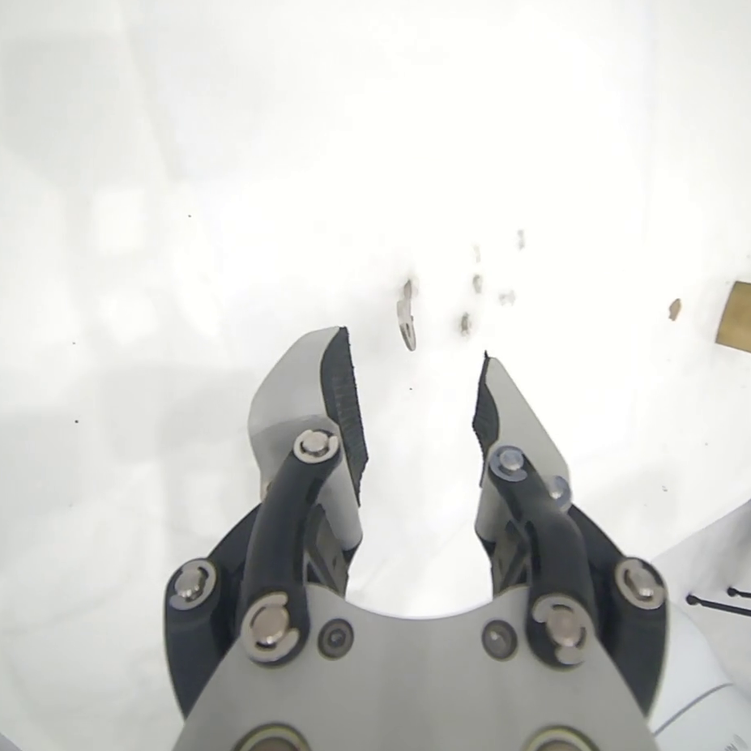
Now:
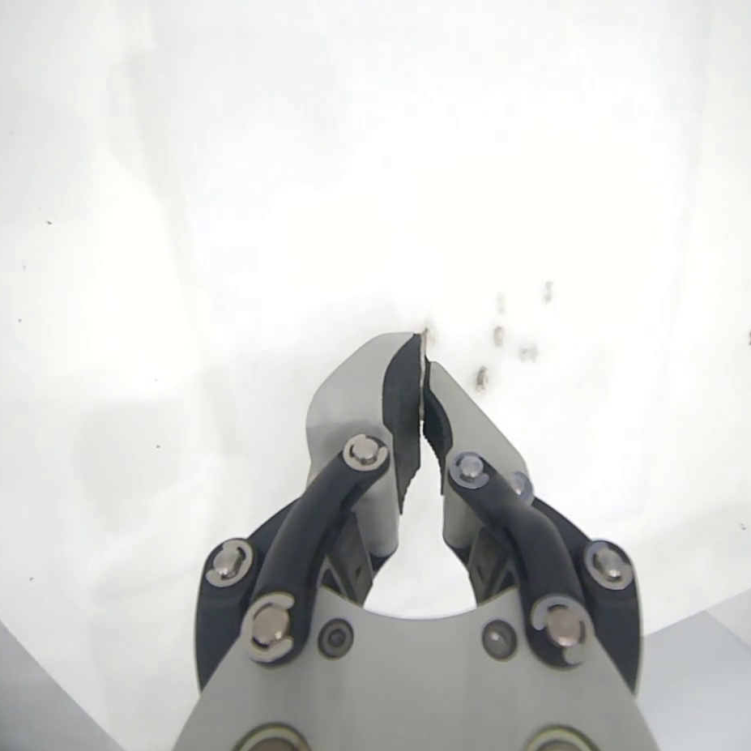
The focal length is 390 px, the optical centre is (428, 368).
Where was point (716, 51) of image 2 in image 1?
[643, 40]
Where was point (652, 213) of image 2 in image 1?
[587, 188]
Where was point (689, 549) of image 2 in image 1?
[620, 512]
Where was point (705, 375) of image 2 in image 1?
[632, 346]
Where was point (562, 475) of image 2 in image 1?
hidden
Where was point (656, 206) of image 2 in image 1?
[591, 183]
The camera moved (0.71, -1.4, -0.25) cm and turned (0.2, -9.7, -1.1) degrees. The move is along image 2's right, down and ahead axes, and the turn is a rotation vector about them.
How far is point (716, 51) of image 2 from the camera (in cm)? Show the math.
Same point in image 1: (643, 40)
Lens distortion: too large to triangulate
Depth by eye ≈ 15.3 cm
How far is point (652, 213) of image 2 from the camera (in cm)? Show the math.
Same point in image 1: (587, 188)
Lens distortion: small
With the camera's turn undone = (587, 188) rotated by (-0.2, 9.7, 1.1) degrees = (674, 177)
Parallax in y = 177 - 213 = -36 px
Pixels from centre = 177 - 368 = -191 px
Depth = (focal length · move down - pixels from centre · move ahead) / parallax = (390 · (-1.4) - (-191) · (-0.25)) / (-36) = (-546 - 47.75) / (-36) = -593.75 / (-36) = 16.5 cm
